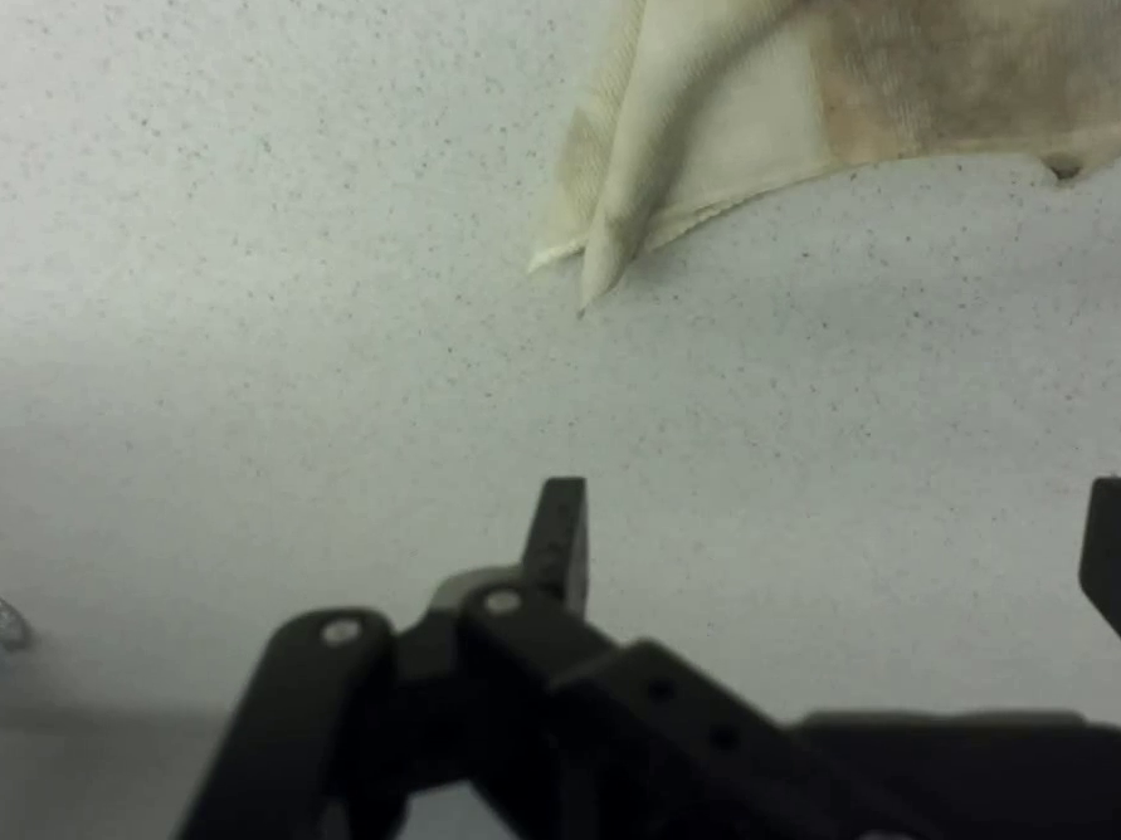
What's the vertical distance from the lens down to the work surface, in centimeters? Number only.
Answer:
31.5
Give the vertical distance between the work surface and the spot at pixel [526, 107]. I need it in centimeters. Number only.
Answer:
0.0
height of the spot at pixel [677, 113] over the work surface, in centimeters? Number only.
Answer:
3.4
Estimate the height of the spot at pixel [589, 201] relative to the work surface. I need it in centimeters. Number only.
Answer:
2.8
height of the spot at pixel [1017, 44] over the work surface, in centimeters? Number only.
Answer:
2.7
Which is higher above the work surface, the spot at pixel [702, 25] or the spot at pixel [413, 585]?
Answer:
spot at pixel [702, 25]
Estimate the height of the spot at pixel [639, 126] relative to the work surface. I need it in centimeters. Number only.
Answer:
3.7
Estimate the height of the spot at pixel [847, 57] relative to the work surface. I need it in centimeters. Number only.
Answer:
2.0
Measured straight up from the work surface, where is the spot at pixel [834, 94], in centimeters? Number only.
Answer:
2.0
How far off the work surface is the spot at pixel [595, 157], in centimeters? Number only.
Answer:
2.5
